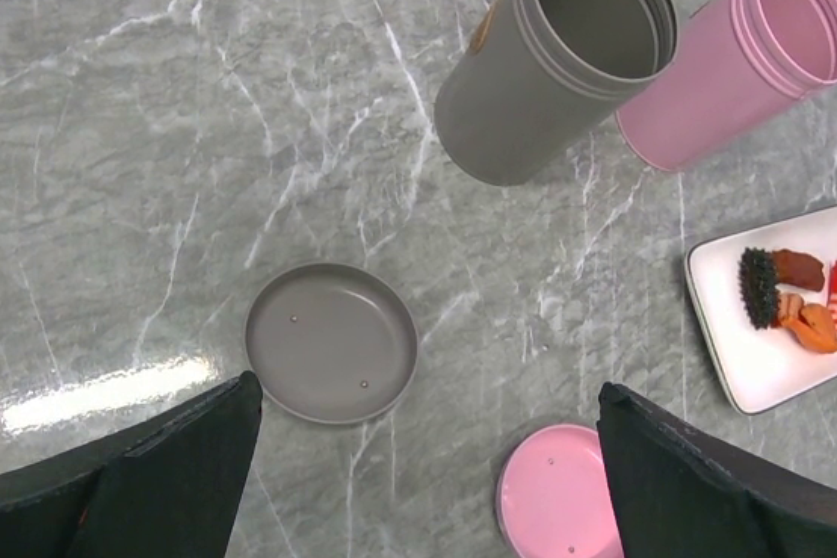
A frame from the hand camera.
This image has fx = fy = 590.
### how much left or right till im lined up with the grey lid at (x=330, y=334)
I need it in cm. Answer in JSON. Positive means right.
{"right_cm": -7.8}

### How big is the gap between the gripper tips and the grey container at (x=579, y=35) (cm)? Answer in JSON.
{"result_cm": 36.3}

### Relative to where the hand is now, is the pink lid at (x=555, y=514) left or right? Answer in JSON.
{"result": "right"}

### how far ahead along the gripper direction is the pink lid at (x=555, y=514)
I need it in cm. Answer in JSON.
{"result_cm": 8.8}

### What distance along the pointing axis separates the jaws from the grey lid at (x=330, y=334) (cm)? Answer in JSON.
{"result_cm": 16.7}

